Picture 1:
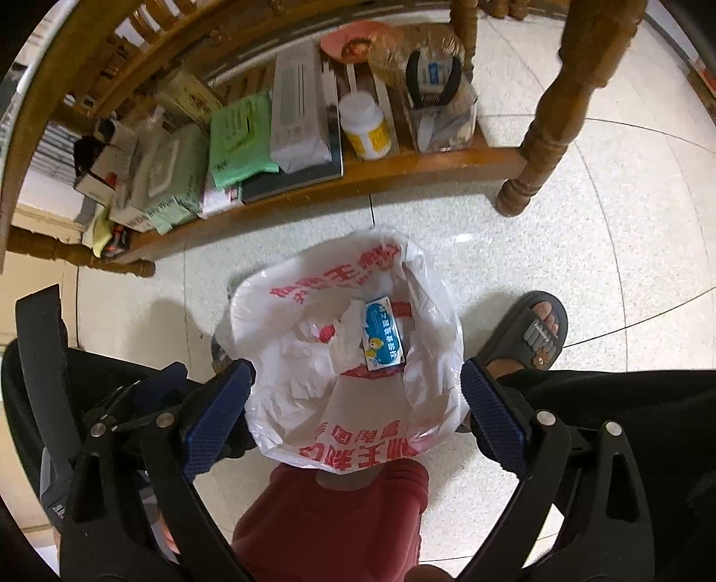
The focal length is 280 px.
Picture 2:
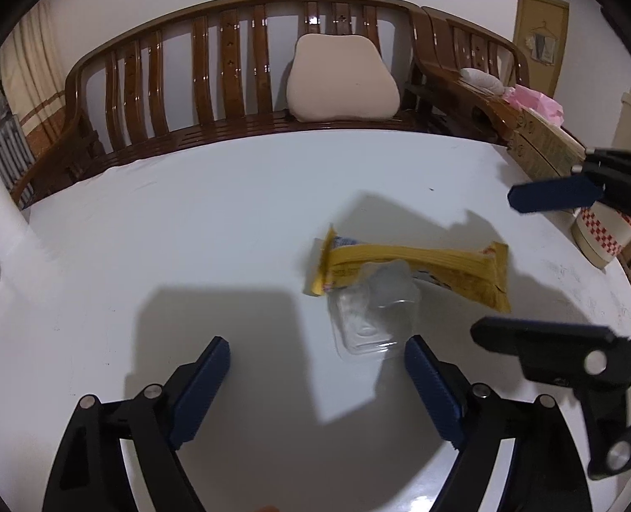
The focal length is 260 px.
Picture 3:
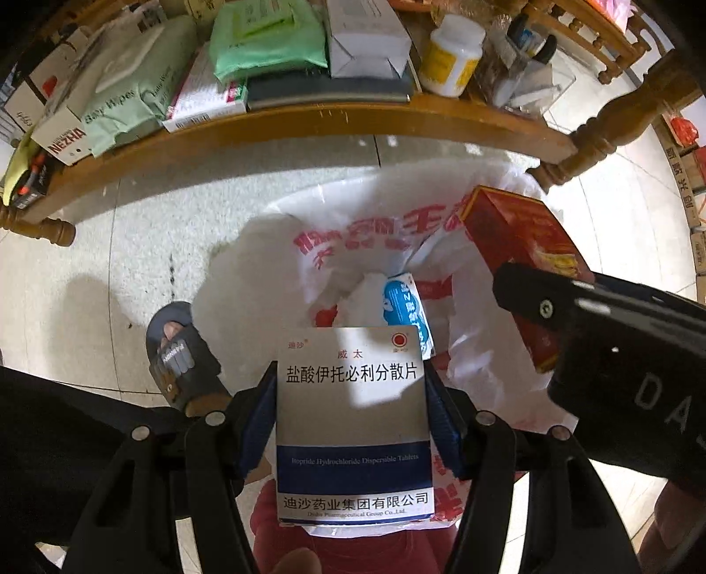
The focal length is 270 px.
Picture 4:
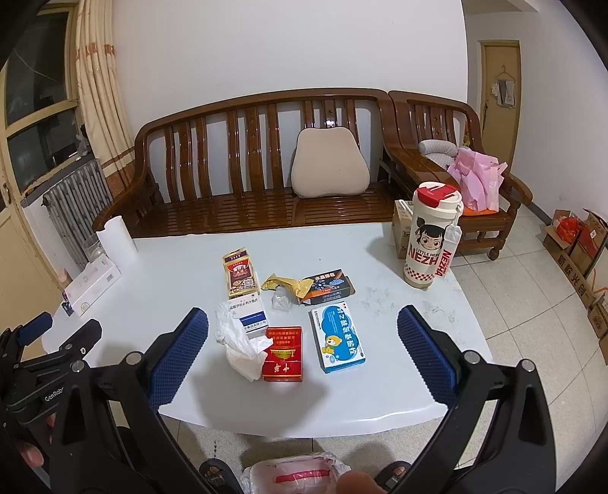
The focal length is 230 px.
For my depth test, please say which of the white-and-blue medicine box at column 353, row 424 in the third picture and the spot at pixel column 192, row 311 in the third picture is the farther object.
the spot at pixel column 192, row 311 in the third picture
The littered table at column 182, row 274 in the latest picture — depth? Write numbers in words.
fifty centimetres
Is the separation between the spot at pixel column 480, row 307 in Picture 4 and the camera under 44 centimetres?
no
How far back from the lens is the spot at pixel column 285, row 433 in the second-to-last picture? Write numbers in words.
nine centimetres
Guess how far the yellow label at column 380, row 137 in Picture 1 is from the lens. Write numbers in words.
twenty-eight centimetres
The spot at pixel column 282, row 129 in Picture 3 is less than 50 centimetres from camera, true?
yes
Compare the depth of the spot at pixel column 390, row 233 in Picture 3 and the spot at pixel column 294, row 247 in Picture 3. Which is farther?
the spot at pixel column 390, row 233 in Picture 3
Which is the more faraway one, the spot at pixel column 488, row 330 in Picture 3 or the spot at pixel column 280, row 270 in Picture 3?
the spot at pixel column 488, row 330 in Picture 3
